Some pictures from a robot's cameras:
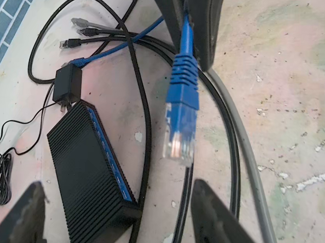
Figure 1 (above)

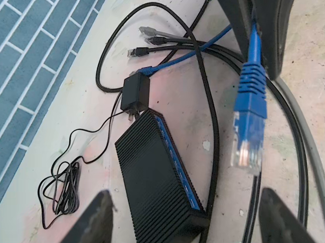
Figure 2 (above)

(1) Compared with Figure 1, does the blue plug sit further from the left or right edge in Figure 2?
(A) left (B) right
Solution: (A)
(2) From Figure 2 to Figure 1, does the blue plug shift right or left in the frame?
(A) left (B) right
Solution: (A)
